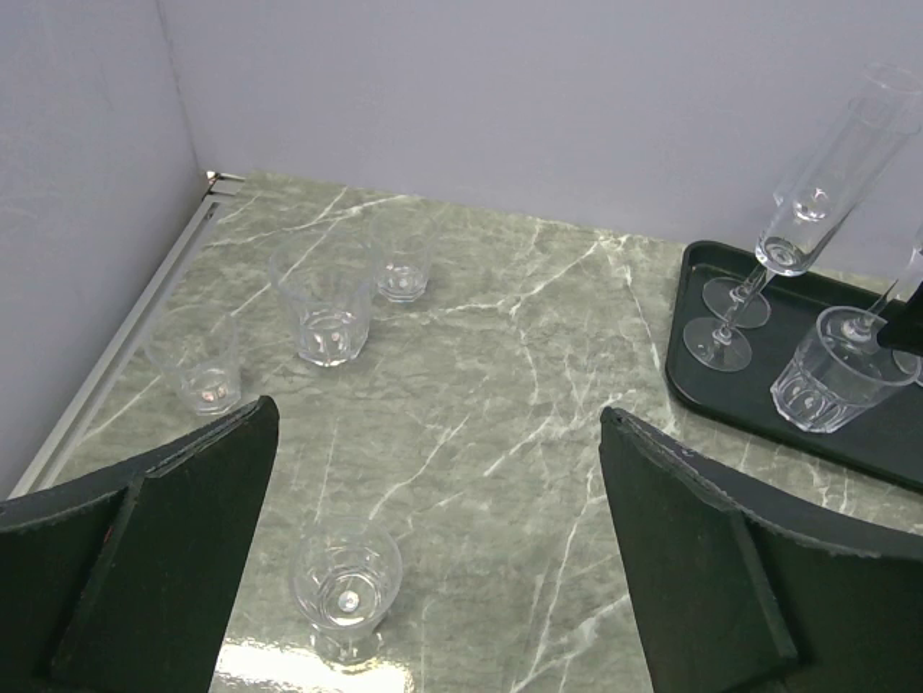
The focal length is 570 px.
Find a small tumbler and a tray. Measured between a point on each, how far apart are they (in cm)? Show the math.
Small tumbler: at (191, 342), depth ≈ 48.9 cm
Tray: at (880, 443), depth ≈ 50.8 cm
Difference across the image ≈ 62.3 cm
Depth difference = 50.8 - 48.9 = 1.9 cm
Distance = sqrt(difference across the image^2 + depth difference^2) = sqrt(62.3^2 + 1.9^2) = 62.3 cm
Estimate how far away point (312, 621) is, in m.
0.364
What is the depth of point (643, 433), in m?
0.118
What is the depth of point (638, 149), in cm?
58.6
